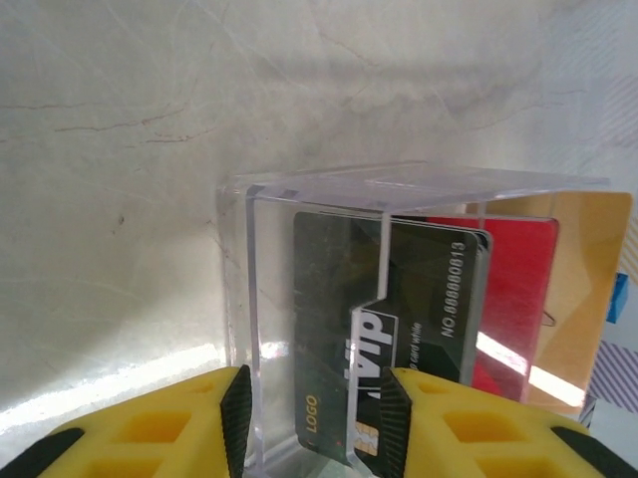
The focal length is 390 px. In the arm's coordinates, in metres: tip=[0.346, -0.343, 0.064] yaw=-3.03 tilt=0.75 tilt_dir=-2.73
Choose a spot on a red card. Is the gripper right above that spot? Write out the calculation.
Red card: pixel (523, 243)
Going straight down, the gripper lands at: (226, 327)
Error right in the picture ≈ 0.066 m
Error up in the picture ≈ 0.027 m
Picture right, in the arm's axes = (cos(yaw), sin(yaw)) = (cos(-3.03), sin(-3.03)) = (-0.994, -0.111)
Picture up, in the arm's axes = (-sin(yaw), cos(yaw)) = (0.111, -0.994)
Move = error right × picture right + error up × picture up = 0.066 × (-0.994, -0.111) + 0.027 × (0.111, -0.994) = (-0.063, -0.034) m
Target = tip + move = (0.346, -0.343) + (-0.063, -0.034) = (0.283, -0.377) m
Distance to move = √((-0.063)² + (-0.034)²) = 0.072 m
Lined up (within 0.02 m)? 0.072 ≥ 0.02, so no
